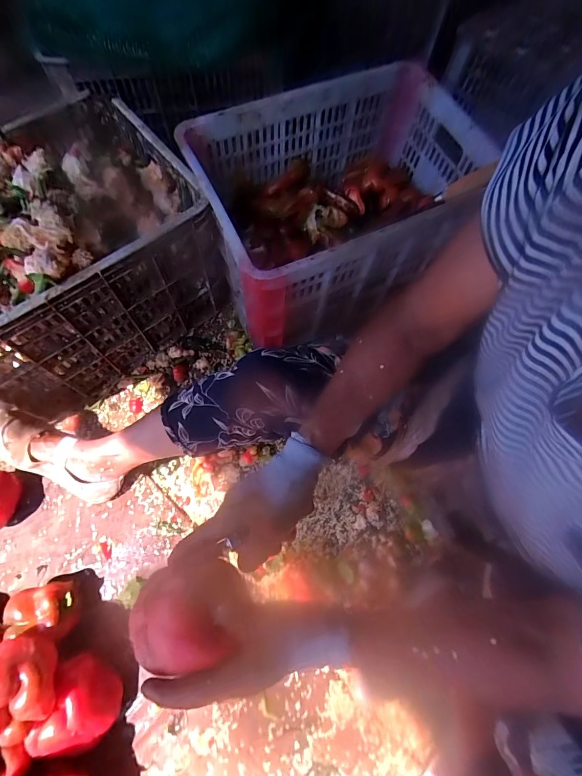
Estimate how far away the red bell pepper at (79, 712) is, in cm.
52.9
